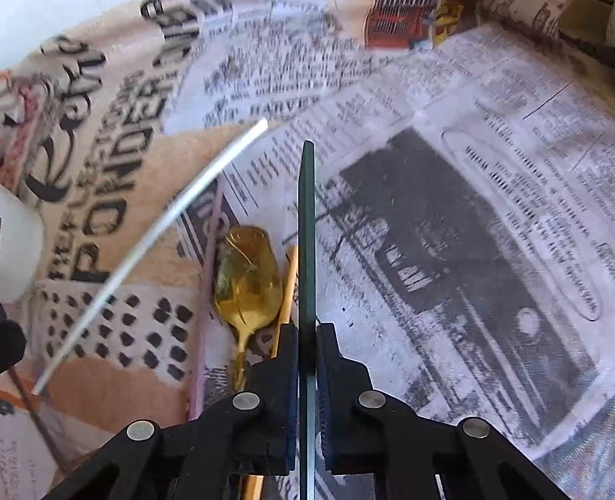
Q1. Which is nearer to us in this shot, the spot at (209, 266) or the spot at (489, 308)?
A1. spot at (489, 308)

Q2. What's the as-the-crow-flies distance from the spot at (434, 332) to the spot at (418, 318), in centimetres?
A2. 1.0

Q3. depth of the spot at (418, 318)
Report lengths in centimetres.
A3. 13.8

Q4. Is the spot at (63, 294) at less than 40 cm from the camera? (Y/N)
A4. Y

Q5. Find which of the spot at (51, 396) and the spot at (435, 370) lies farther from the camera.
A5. spot at (51, 396)

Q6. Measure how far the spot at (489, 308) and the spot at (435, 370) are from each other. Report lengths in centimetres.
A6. 3.7

